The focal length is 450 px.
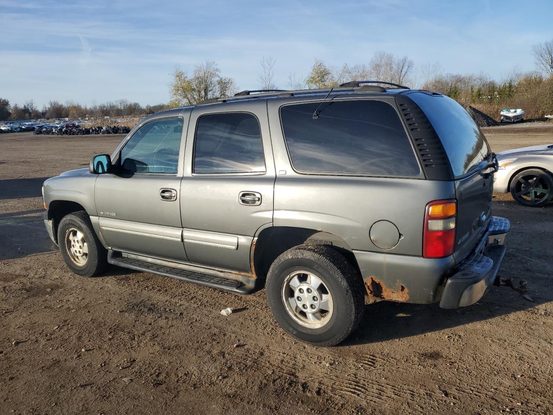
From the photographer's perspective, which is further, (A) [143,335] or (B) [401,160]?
(A) [143,335]

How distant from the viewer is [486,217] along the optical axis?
4.18 metres

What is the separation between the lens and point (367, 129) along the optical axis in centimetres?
341

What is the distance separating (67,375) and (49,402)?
1.11ft

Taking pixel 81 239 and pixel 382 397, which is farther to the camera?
pixel 81 239

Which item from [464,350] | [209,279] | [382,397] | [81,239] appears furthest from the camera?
[81,239]

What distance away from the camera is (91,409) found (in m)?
2.96

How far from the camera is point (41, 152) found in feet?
89.3

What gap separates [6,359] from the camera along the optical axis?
12.0 ft

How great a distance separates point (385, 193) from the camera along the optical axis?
3.23m

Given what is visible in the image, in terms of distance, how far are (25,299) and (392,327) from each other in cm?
382

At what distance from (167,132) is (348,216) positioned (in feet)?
7.33

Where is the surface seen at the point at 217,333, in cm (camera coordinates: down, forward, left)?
(111, 398, 52)

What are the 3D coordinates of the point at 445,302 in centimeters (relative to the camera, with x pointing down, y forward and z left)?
(68, 324, -121)

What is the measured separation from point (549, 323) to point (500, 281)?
58 centimetres

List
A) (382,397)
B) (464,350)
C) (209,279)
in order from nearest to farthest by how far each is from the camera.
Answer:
(382,397) < (464,350) < (209,279)

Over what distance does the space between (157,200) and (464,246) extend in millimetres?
2825

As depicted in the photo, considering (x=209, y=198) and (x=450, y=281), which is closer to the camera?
(x=450, y=281)

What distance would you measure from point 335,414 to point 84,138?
46499 millimetres

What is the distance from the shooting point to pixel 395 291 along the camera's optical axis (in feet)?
11.0

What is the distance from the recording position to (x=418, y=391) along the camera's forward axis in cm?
304

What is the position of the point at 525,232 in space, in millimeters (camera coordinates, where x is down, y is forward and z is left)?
(361, 6441, -3549)

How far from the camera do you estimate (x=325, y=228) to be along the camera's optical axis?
3.49 metres
